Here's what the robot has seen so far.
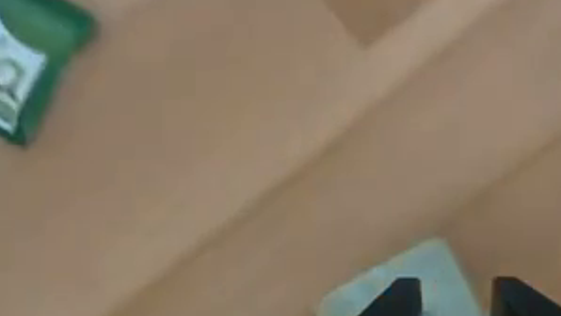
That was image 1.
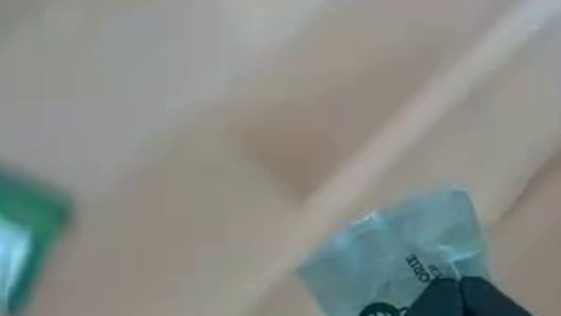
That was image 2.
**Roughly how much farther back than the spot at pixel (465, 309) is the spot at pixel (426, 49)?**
The spot at pixel (426, 49) is more remote from the camera than the spot at pixel (465, 309) by 11.5 centimeters.

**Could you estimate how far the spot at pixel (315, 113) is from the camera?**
Measured from the camera, the spot at pixel (315, 113) is 20.1 centimeters away.

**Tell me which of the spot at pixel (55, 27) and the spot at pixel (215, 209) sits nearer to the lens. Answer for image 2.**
Between the spot at pixel (215, 209) and the spot at pixel (55, 27), the nearer to the camera turns out to be the spot at pixel (215, 209).

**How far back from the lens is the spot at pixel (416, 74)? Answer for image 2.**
The depth of the spot at pixel (416, 74) is 19.8 centimeters.

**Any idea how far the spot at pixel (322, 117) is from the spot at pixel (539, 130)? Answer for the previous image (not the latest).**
distance from the spot at pixel (322, 117) to the spot at pixel (539, 130) is roughly 5.2 centimeters

